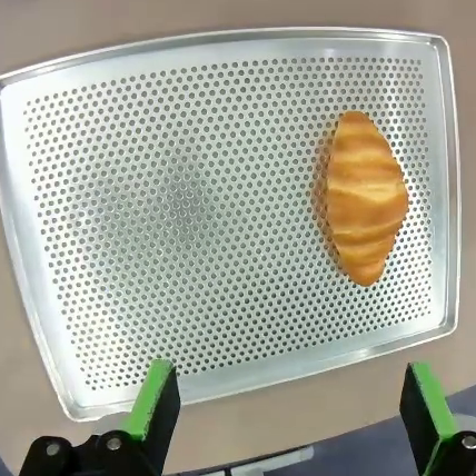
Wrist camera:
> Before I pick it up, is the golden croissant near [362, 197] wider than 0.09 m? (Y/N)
N
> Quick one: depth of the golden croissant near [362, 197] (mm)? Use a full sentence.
The distance between the lens and the golden croissant near [362, 197] is 300 mm.
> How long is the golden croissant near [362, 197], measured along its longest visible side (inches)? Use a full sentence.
The estimated length of the golden croissant near [362, 197] is 6 in.
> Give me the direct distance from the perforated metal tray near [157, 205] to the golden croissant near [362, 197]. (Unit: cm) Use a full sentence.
The real-world distance between the perforated metal tray near [157, 205] and the golden croissant near [362, 197] is approximately 16 cm.
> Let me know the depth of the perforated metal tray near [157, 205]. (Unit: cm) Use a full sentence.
The perforated metal tray near [157, 205] lies at roughly 30 cm from the camera.
